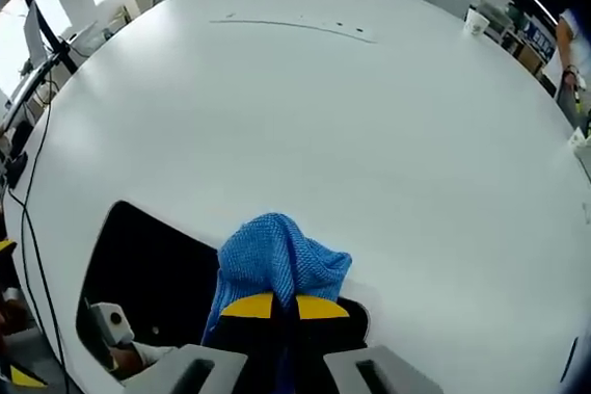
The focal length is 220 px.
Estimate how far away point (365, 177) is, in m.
0.15
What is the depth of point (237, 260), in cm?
10.8
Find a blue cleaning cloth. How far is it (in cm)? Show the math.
Position in the image: (268, 256)
Edges: (252, 219), (276, 297)
Span in the image = √((276 - 252)² + (297 - 219)²) = 82 px
Actual span ≈ 4.0 cm
Distance = focal length × actual span / span in the image = 220 × 4.0 / 82 = 10.7 cm
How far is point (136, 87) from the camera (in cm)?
22.8
